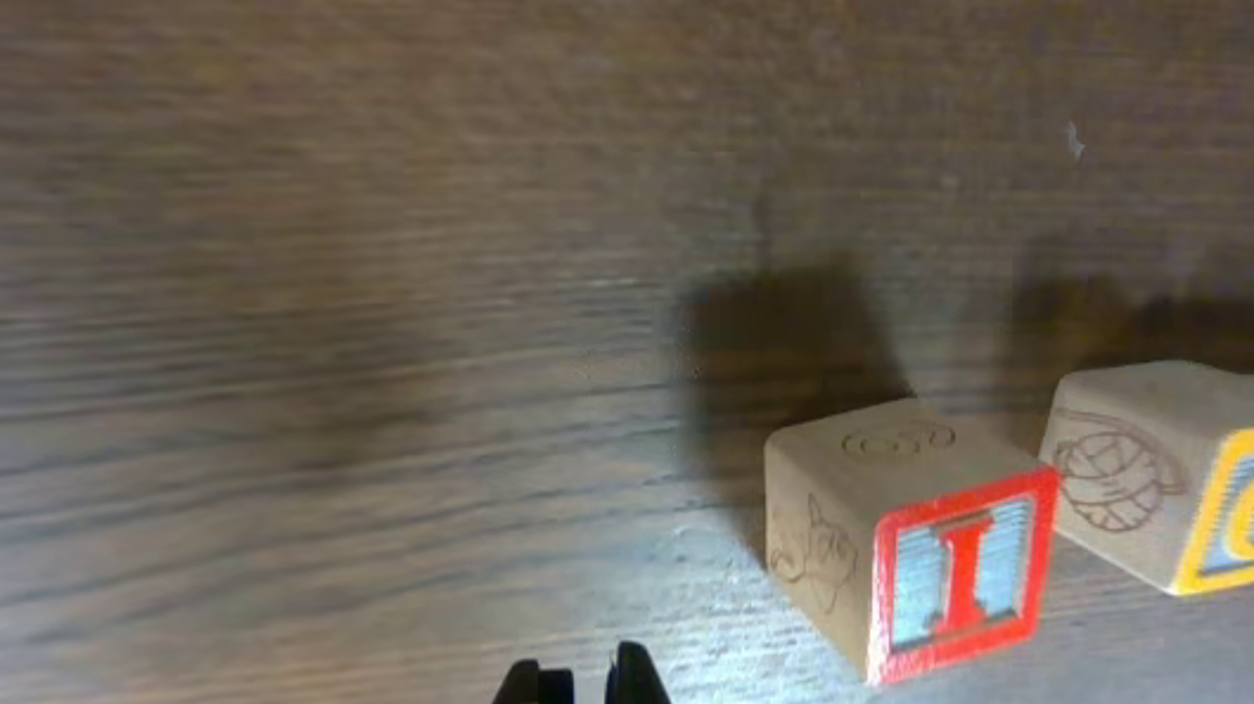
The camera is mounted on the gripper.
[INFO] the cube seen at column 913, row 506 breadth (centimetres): 4.4
